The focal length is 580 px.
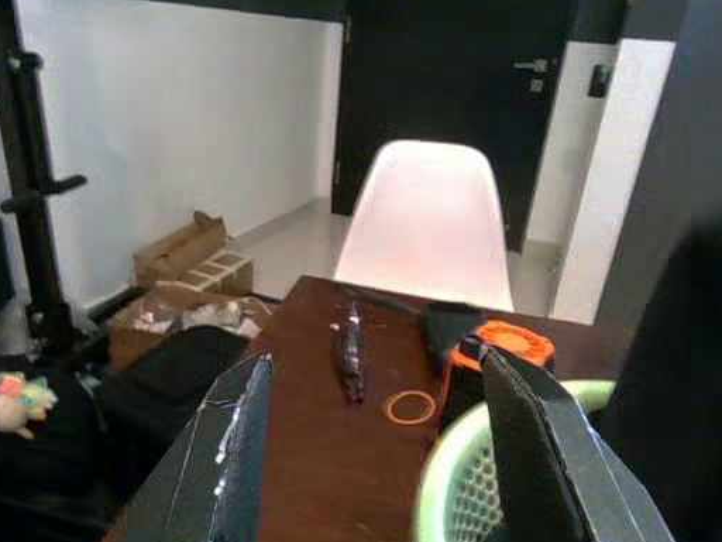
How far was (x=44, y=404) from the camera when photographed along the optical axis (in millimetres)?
1099

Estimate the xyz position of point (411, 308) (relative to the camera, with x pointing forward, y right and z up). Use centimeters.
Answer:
(64.8, 5.6, -4.2)

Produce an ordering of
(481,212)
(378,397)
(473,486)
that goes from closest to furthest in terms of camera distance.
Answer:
(473,486) < (378,397) < (481,212)

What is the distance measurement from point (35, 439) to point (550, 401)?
1.216 meters

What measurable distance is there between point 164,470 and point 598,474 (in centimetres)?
5.8

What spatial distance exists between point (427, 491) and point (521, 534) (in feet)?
0.683

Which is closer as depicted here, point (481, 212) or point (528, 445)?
point (528, 445)

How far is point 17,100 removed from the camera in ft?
3.758

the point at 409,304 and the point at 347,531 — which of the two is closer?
the point at 347,531

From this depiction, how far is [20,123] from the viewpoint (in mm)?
1161

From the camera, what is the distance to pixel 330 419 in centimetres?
45.4

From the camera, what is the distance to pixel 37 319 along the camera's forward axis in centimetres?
133.7

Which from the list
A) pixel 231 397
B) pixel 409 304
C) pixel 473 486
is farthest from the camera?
pixel 409 304

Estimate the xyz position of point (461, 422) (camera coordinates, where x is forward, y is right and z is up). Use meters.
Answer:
(0.334, 0.058, -0.088)

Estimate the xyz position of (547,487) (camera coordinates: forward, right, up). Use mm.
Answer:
(79, 25, -30)

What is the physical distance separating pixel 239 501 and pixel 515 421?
4.5cm

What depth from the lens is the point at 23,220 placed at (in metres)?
1.234

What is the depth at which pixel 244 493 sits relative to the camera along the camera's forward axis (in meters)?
0.082

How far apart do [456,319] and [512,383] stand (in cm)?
52.2

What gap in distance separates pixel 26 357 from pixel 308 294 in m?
0.876

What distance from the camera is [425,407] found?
50.1 cm

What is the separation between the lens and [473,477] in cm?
31.9
